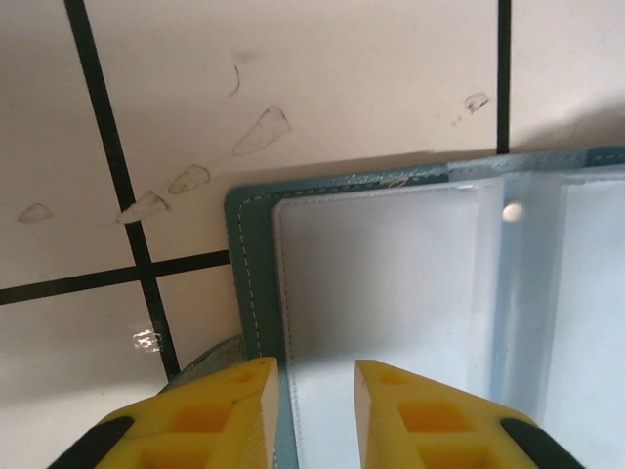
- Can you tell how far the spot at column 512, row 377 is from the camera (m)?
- Roughly 0.119 metres from the viewpoint.
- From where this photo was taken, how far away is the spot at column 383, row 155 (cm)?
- Looks like 10.1 centimetres.
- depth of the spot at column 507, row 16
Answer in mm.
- Roughly 97 millimetres.
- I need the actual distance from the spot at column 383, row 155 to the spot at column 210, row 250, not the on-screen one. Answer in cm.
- Roughly 5.1 centimetres in a straight line.
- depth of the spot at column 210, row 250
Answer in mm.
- Depth: 99 millimetres.
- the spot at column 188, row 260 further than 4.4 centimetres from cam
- yes
